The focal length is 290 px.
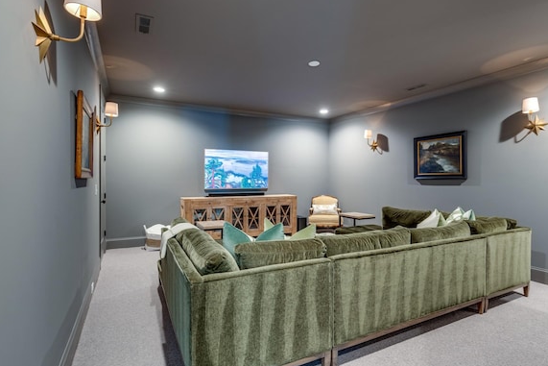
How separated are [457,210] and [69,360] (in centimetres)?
380

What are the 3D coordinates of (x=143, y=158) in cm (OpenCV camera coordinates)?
(-235, -43, 524)

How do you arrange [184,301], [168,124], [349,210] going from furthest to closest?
[349,210]
[168,124]
[184,301]

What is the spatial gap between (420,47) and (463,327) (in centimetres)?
276

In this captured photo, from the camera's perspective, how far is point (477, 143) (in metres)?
4.29

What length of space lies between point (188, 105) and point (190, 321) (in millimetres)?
4756

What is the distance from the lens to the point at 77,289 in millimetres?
2257

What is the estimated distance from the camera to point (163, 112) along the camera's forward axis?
5.39 meters

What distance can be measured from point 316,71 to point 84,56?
8.62 ft

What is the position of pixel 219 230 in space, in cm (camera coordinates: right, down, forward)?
(-81, 69, 435)

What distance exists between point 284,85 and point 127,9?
2.49 meters

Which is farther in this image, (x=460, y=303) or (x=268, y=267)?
(x=460, y=303)

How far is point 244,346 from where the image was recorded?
1.65 metres

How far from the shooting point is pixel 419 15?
2.56 m

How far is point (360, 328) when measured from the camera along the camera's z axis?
2048 millimetres

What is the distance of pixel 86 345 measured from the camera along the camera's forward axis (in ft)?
7.17

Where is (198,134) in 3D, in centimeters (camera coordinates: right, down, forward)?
(-149, -94, 572)

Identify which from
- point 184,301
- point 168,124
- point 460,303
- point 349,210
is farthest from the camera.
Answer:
point 349,210

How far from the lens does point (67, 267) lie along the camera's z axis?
76.4 inches

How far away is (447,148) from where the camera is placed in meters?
4.60

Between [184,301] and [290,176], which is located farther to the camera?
[290,176]

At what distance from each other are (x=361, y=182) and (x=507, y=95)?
2.83 m

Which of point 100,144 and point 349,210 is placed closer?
point 100,144
